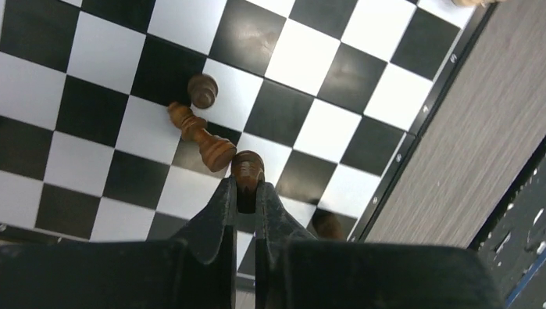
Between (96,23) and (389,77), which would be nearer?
(96,23)

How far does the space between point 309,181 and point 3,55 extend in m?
0.176

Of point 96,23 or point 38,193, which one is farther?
point 38,193

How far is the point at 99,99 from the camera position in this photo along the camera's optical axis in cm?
16.8

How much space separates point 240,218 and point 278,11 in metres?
0.124

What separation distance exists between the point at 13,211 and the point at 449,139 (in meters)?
0.278

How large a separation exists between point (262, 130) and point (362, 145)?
6.2cm

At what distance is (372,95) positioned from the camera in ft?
0.648

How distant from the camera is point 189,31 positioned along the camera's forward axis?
6.48 inches

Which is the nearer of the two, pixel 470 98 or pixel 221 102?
pixel 221 102

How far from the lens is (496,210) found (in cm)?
27.5

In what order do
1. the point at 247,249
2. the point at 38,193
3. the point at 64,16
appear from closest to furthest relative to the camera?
the point at 64,16 < the point at 38,193 < the point at 247,249

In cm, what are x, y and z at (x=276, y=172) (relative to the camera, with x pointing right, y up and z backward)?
(0.2, -1.1, -20.4)

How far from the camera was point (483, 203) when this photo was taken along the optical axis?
0.267 metres

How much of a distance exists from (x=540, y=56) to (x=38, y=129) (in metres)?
0.307

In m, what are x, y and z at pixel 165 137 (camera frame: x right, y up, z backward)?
(-0.060, 0.010, -0.183)

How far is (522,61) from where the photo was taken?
0.227 metres

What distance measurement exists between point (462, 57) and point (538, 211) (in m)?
0.164

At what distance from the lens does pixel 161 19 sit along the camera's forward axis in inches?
6.29

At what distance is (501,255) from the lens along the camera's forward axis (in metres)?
0.292

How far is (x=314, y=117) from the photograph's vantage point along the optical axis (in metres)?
0.195

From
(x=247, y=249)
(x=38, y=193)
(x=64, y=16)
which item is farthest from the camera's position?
(x=247, y=249)

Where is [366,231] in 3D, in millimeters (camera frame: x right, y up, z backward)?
(63, -52, -236)
